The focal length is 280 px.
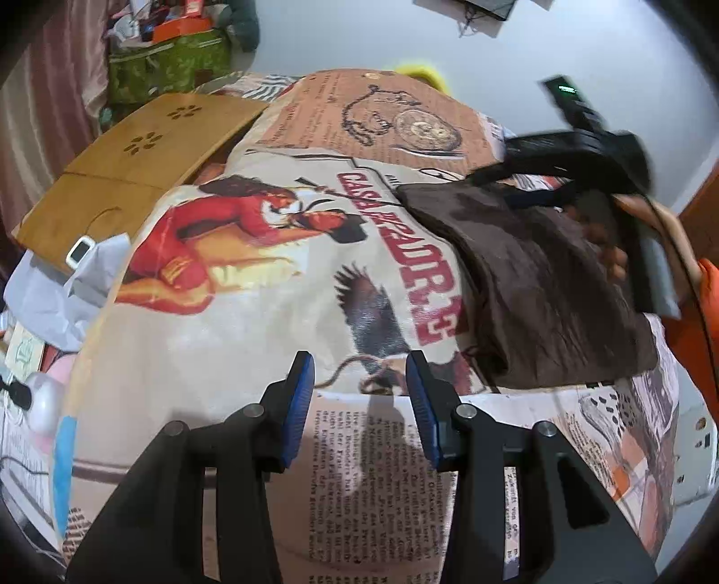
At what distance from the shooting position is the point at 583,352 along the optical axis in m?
0.161

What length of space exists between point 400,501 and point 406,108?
57.6 centimetres

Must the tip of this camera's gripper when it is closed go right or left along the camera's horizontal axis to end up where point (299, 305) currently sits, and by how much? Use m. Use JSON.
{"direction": "left", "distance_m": 0.036}

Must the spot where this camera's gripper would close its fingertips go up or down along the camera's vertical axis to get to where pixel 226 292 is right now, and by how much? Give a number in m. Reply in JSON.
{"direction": "up", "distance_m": 0.033}

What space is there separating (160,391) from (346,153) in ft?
1.168

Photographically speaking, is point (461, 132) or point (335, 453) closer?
point (335, 453)

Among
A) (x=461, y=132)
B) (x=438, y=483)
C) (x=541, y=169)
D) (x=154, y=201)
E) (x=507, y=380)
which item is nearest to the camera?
(x=438, y=483)

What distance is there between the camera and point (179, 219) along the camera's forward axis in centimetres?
16.2

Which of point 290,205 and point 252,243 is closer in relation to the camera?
point 252,243

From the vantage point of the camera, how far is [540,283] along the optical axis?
182 millimetres

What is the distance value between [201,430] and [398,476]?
9.0 cm

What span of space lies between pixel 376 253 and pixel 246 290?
3.57 inches

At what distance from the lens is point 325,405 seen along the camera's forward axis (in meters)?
0.133

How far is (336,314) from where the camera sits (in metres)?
0.163

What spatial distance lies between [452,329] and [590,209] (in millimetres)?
152

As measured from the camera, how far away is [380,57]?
95.8cm

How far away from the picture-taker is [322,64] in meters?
1.016

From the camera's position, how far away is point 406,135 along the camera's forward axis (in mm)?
414

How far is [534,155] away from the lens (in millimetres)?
156

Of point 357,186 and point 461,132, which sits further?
point 461,132

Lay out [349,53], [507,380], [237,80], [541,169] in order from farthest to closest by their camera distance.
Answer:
[349,53] → [237,80] → [541,169] → [507,380]

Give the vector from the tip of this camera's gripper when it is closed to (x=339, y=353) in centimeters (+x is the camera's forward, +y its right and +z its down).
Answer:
(2.1, -1.2, 0.1)

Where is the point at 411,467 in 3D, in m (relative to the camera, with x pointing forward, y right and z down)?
(0.111, 0.025, 0.085)

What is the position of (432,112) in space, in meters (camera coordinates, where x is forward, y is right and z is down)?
(0.469, 0.148, -0.366)

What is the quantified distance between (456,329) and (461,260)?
54mm

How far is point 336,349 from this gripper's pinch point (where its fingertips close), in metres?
0.026

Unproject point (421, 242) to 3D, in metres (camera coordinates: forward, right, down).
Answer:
(0.207, 0.047, -0.036)
